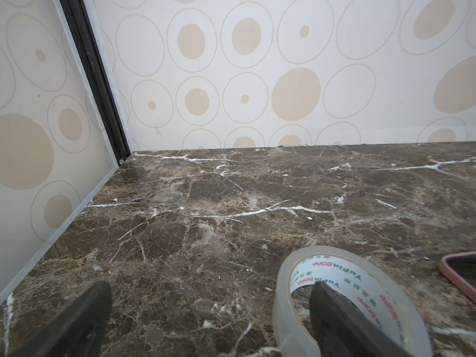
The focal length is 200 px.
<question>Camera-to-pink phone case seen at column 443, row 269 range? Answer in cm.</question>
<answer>20.3 cm</answer>
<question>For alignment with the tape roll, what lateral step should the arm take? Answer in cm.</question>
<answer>Right by 9.9 cm</answer>
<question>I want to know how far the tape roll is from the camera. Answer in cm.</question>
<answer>18.5 cm</answer>
